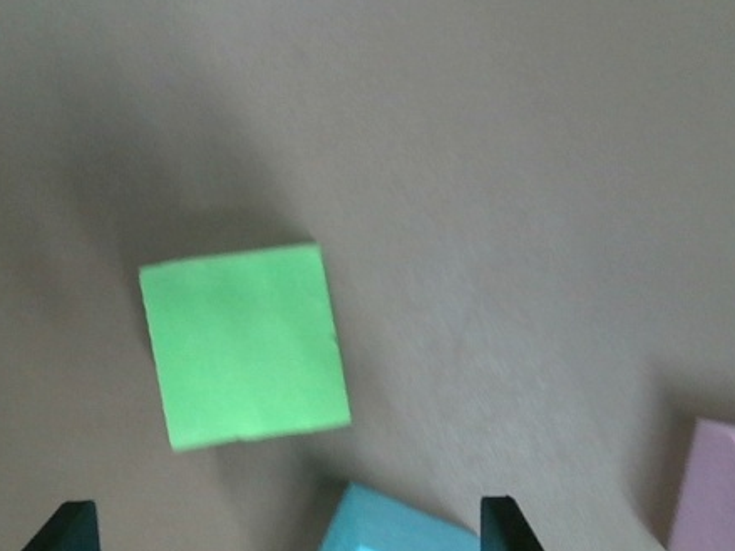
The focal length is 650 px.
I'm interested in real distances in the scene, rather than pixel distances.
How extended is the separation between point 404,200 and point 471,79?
0.186 ft

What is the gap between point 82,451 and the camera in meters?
0.26

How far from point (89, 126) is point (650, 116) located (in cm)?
23.2

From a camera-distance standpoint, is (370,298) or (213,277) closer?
(213,277)

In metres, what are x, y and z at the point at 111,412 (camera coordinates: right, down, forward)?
(-0.106, 0.057, 0.263)

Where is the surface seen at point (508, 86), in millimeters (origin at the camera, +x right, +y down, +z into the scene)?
(58, -78, 270)

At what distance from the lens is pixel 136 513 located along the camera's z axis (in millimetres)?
266

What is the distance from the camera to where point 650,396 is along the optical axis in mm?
283

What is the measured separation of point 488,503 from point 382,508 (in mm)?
125

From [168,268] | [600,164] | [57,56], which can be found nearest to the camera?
[168,268]

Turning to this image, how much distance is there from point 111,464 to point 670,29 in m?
0.30

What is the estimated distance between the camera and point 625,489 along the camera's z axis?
11.19 inches

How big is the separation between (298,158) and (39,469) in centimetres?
16.8

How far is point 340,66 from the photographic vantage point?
0.26 m

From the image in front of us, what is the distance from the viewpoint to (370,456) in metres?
0.27

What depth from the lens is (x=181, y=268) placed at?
204 millimetres

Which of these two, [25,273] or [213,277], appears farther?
[25,273]

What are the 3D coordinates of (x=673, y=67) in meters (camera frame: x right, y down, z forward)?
(0.128, -0.087, 0.276)

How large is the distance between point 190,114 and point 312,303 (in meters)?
0.10

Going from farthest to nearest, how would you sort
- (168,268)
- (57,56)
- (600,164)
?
1. (600,164)
2. (57,56)
3. (168,268)

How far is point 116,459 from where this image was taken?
0.26 metres

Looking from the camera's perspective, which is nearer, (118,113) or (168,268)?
(168,268)

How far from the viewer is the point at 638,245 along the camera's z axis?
0.915ft
